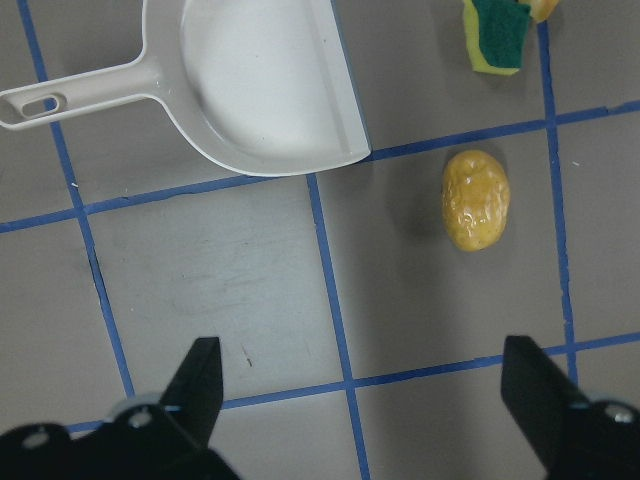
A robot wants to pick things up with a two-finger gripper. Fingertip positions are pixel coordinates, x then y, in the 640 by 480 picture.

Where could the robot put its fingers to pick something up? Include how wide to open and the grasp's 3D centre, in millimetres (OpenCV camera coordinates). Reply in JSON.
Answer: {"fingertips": [[430, 200], [513, 201]], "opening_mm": 82, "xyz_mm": [147, -38, 459]}

